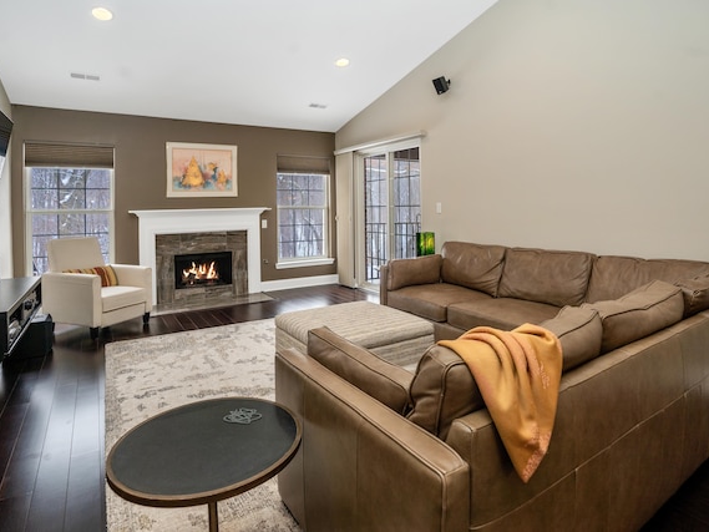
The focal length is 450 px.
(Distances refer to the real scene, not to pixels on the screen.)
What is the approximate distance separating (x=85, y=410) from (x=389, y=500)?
2.54 meters

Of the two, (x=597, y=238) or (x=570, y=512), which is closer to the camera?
(x=570, y=512)

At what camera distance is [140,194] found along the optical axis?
19.2 ft

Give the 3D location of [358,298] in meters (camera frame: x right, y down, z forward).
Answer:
(0.05, 0.46, 6.32)

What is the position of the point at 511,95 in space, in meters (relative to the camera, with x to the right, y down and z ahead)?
(1.52, -1.66, 4.35)

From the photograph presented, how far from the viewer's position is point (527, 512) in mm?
1147

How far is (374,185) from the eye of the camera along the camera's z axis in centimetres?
671

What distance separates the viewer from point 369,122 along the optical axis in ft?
21.2

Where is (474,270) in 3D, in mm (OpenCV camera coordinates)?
(1168, 49, 4376)

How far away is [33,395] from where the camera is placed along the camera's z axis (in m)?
3.07

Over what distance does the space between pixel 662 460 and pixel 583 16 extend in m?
3.54

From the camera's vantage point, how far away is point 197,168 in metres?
6.22

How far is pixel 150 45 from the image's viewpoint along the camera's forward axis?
431 centimetres

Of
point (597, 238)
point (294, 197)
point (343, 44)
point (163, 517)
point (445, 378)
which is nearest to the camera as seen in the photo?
point (445, 378)

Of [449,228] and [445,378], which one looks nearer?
[445,378]

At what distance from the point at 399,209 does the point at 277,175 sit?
2.06 meters

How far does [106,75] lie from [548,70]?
4.43 meters

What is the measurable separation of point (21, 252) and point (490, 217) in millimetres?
5359

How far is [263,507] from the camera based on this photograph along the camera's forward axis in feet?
6.27

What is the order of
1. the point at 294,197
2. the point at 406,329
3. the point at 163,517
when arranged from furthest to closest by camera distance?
the point at 294,197
the point at 406,329
the point at 163,517

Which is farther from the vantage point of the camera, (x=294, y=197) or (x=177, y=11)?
(x=294, y=197)

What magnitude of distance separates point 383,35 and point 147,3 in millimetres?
2260

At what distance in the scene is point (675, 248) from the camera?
3318 millimetres
